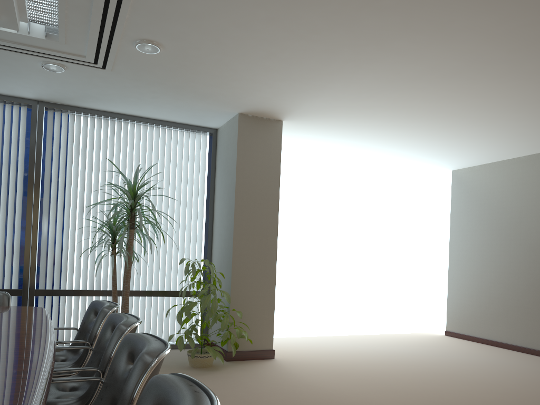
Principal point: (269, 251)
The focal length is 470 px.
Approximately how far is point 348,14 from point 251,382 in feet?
11.2

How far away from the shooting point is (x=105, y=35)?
379cm

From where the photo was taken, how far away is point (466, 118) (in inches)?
219

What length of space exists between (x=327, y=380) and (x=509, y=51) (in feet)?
11.4

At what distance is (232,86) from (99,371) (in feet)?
10.9

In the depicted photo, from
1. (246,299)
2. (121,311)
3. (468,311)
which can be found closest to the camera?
(121,311)

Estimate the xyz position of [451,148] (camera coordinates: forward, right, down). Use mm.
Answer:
(7013, 2740, -1553)

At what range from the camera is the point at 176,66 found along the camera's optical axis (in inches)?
173

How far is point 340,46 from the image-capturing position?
12.6 ft

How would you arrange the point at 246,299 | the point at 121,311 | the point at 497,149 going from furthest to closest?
the point at 497,149, the point at 246,299, the point at 121,311

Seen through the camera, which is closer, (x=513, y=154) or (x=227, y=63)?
(x=227, y=63)

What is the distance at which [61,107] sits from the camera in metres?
5.66

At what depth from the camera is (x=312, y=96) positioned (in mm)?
5035

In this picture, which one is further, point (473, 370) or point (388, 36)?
point (473, 370)

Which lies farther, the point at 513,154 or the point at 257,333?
the point at 513,154

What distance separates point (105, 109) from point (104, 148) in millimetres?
487

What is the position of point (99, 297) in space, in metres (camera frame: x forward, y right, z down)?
(5.94, -2.17, 0.58)

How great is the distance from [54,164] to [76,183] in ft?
1.12

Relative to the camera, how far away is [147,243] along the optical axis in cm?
618

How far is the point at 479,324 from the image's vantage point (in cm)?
787

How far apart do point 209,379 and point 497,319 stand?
5.14 m

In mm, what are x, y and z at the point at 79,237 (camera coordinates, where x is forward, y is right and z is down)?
(5855, -2394, -188)

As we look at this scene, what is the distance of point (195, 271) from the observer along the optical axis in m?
5.25
